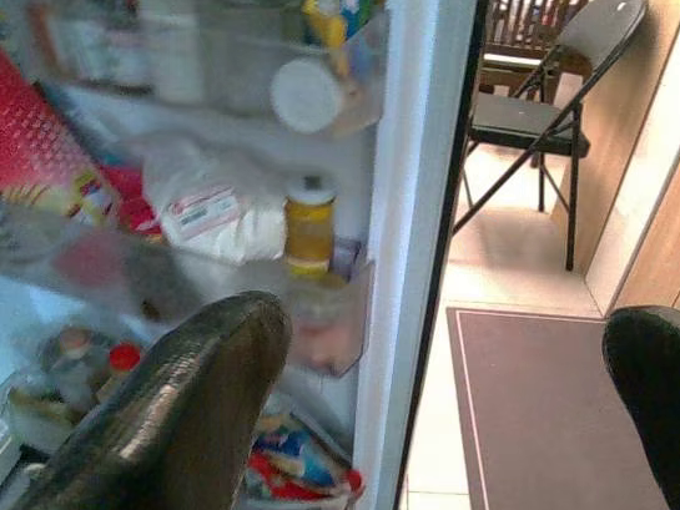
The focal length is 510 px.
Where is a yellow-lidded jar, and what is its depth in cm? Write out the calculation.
Location: (312, 195)
Endpoints: (310, 175), (310, 274)
Apparent span = 274 - 175 = 99 px
Real span ≈ 8.4 cm
Depth = focal length · real span / apparent span = 510 · 8.4 / 99 = 43.3 cm
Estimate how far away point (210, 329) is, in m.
0.076
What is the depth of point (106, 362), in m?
0.703
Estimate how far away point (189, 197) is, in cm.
43.2
